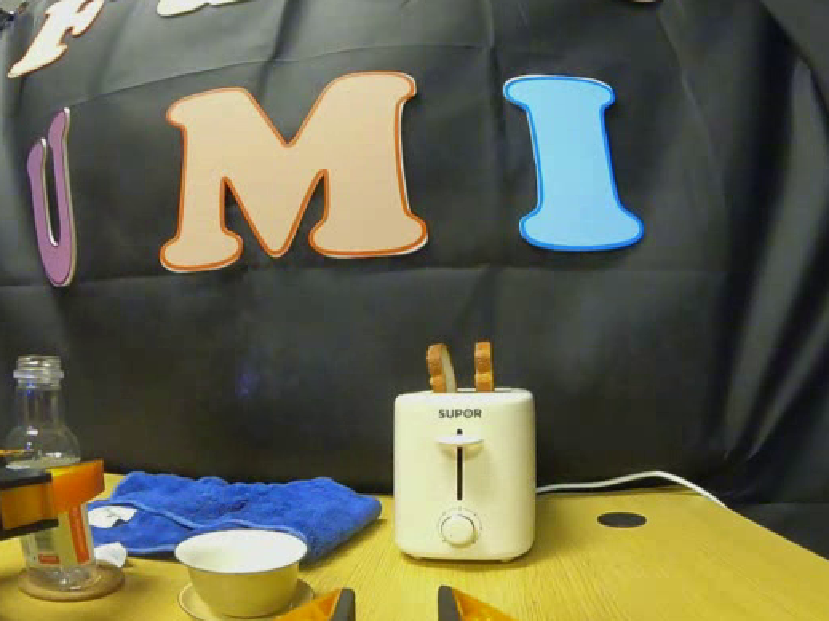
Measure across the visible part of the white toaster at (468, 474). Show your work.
Physical size ≈ 12.5 cm
Opposite edges: (393, 474), (534, 474)
Size in pixels = 534 − 393 = 141 px
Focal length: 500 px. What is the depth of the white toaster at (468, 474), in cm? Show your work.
Distance from the camera = focal length × physical size ÷ size in pixels = 500 × 12.5 ÷ 141 = 44.3 cm
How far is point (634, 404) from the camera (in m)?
0.61
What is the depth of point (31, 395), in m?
0.31
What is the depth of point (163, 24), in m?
0.66
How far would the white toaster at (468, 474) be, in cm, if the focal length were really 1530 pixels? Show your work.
Distance from the camera = focal length × physical size ÷ size in pixels = 1530 × 12.5 ÷ 141 = 135.6 cm
